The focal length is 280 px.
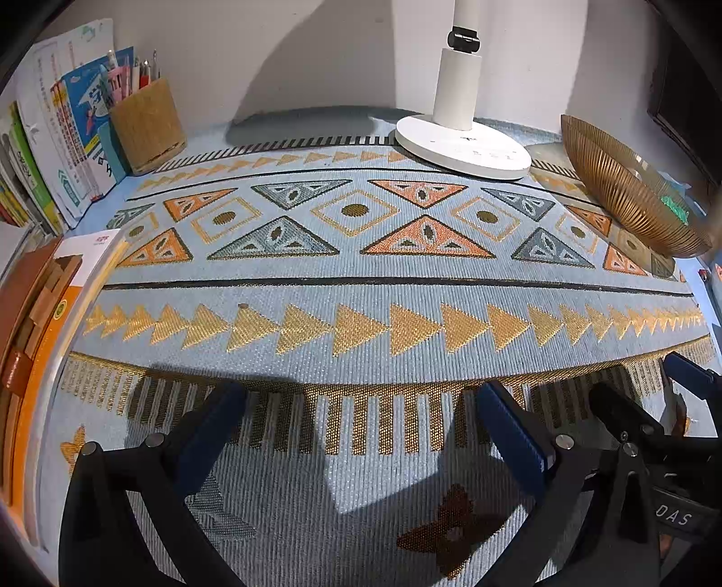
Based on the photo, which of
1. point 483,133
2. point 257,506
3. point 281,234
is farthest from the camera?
point 483,133

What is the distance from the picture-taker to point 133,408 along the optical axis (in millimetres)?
100

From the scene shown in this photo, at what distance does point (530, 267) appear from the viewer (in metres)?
0.157

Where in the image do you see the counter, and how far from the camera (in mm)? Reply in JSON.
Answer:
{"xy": [361, 290], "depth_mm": 145}

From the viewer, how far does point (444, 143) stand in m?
0.231

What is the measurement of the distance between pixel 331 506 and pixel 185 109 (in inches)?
19.42

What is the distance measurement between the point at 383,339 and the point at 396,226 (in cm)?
8.4

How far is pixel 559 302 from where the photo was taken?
0.141 meters

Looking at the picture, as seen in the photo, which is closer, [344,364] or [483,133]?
[344,364]

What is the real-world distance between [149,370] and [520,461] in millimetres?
171

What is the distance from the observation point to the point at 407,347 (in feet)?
0.412

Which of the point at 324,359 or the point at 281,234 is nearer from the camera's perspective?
the point at 324,359

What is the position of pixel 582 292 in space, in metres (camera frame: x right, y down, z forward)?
(0.155, -0.006, 0.145)

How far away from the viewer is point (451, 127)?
0.263m

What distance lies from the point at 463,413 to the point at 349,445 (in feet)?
0.163

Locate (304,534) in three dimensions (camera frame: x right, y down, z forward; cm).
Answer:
(-2.0, 8.9, 7.7)

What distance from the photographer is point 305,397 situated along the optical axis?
111 mm

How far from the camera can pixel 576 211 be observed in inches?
8.12
